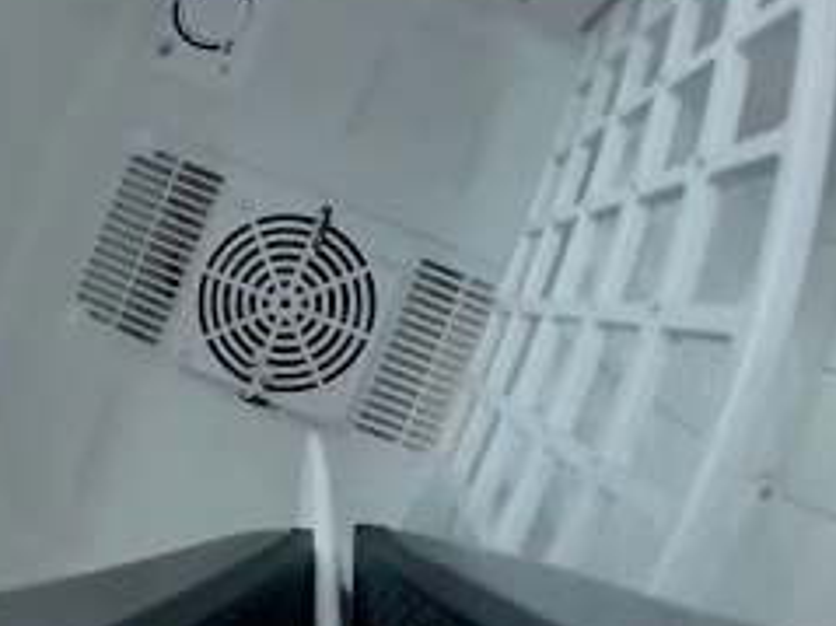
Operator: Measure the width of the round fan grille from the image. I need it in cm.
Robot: 8.0 cm
